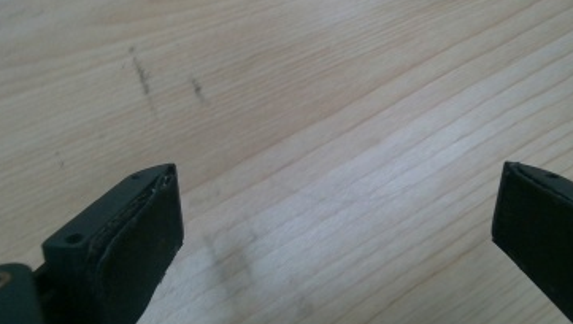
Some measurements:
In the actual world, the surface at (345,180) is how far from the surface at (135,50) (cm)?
It comes to 11.7 centimeters.
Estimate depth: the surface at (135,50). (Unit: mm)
The depth is 166 millimeters.
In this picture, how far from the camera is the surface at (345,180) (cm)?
Roughly 13.5 centimeters from the viewpoint.
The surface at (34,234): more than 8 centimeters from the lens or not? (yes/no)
Yes.
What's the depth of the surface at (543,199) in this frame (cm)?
Somewhere near 7.4 centimeters.
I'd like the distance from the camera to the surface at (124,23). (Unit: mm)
I'd estimate 173 millimeters.
